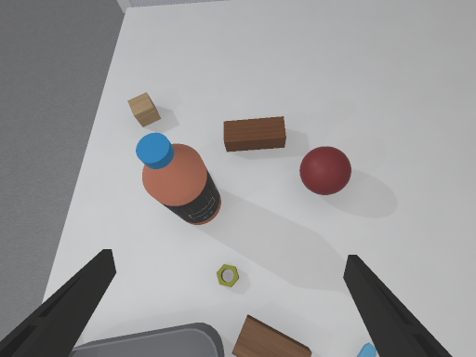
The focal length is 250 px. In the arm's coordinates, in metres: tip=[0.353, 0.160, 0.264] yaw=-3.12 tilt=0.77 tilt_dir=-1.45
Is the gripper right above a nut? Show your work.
Nut: at (220, 277)
Spot straight below the gripper: (253, 274)
Gap right in the picture ≈ -0.042 m
Gap up in the picture ≈ -0.004 m
Picture right, in the arm's axes = (cos(yaw), sin(yaw)) = (cos(-3.12), sin(-3.12)) = (-1.000, -0.022)
Picture up, in the arm's axes = (-sin(yaw), cos(yaw)) = (0.022, -1.000)
Move = gap right · picture right + gap up · picture up = -0.042 · (-1.000, -0.022) + (-0.004) · (0.022, -1.000) = (0.042, 0.005) m
Goal = tip + move = (0.353, 0.160) + (0.042, 0.005) = (0.395, 0.165) m
Length of the move = √(0.042² + 0.005²) = 0.042 m
Lined up (within 0.02 m)? 0.042 ≥ 0.02, so no
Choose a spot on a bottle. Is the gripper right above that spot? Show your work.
Bottle: at (178, 178)
Spot straight below the gripper: (253, 274)
Gap right in the picture ≈ -0.068 m
Gap up in the picture ≈ 0.083 m
Picture right, in the arm's axes = (cos(yaw), sin(yaw)) = (cos(-3.12), sin(-3.12)) = (-1.000, -0.022)
Picture up, in the arm's axes = (-sin(yaw), cos(yaw)) = (0.022, -1.000)
Move = gap right · picture right + gap up · picture up = -0.068 · (-1.000, -0.022) + 0.083 · (0.022, -1.000) = (0.070, -0.082) m
Goal = tip + move = (0.353, 0.160) + (0.070, -0.082) = (0.423, 0.078) m
Length of the move = √(0.070² + (-0.082)²) = 0.108 m
Lined up (within 0.02 m)? 0.108 ≥ 0.02, so no
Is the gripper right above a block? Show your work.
Block: at (266, 342)
Spot straight below the gripper: (253, 274)
Gap right in the picture ≈ 0.014 m
Gap up in the picture ≈ -0.071 m
Picture right, in the arm's axes = (cos(yaw), sin(yaw)) = (cos(-3.12), sin(-3.12)) = (-1.000, -0.022)
Picture up, in the arm's axes = (-sin(yaw), cos(yaw)) = (0.022, -1.000)
Move = gap right · picture right + gap up · picture up = 0.014 · (-1.000, -0.022) + (-0.071) · (0.022, -1.000) = (-0.016, 0.071) m
Goal = tip + move = (0.353, 0.160) + (-0.016, 0.071) = (0.337, 0.231) m
Length of the move = √((-0.016)² + 0.071²) = 0.073 m
Lined up (within 0.02 m)? 0.073 ≥ 0.02, so no
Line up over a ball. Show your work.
Ball: at (325, 170)
Spot straight below the gripper: (253, 274)
Gap right in the picture ≈ 0.092 m
Gap up in the picture ≈ 0.121 m
Picture right, in the arm's axes = (cos(yaw), sin(yaw)) = (cos(-3.12), sin(-3.12)) = (-1.000, -0.022)
Picture up, in the arm's axes = (-sin(yaw), cos(yaw)) = (0.022, -1.000)
Move = gap right · picture right + gap up · picture up = 0.092 · (-1.000, -0.022) + 0.121 · (0.022, -1.000) = (-0.089, -0.123) m
Goal = tip + move = (0.353, 0.160) + (-0.089, -0.123) = (0.264, 0.037) m
Length of the move = √((-0.089)² + (-0.123)²) = 0.152 m
Lined up to begin with (within 0.02 m)? 0.152 ≥ 0.02, so no
